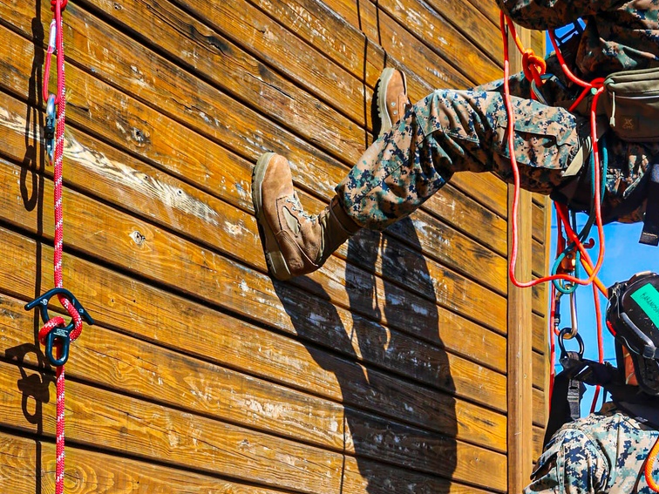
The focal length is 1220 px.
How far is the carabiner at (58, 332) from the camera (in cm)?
242.4
